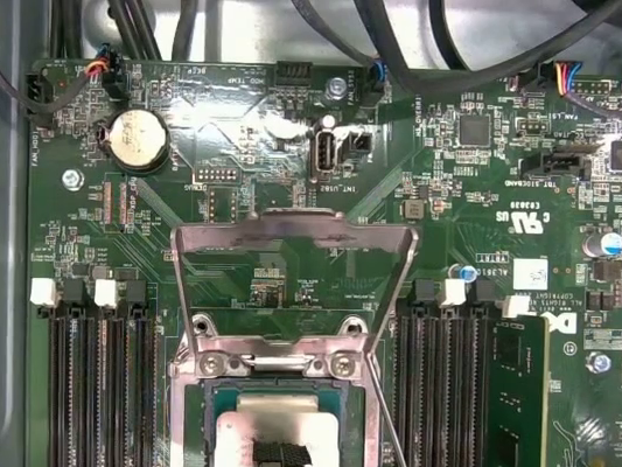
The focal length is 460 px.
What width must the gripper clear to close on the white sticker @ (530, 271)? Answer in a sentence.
The real-world width of the white sticker @ (530, 271) is close to 0.5 inches.
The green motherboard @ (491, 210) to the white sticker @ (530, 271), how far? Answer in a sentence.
The green motherboard @ (491, 210) and the white sticker @ (530, 271) sit about 1.1 inches from each other.
